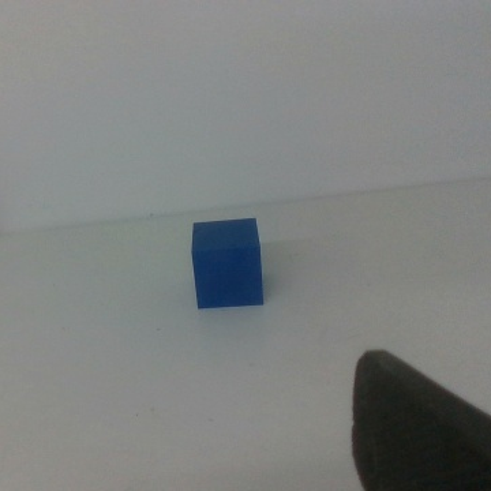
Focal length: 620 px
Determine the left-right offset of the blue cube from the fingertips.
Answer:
Right: 51 millimetres.
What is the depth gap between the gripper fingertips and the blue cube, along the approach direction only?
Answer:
About 316 millimetres.
